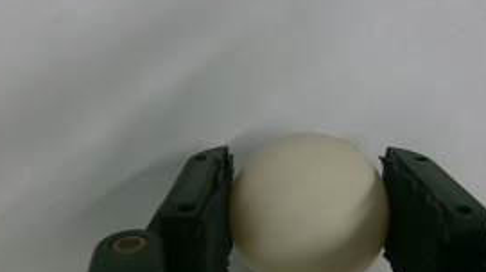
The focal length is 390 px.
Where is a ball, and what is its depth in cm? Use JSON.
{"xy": [309, 204], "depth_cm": 7.4}
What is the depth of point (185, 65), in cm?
12.0
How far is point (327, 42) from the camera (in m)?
0.124
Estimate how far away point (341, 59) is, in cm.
12.4
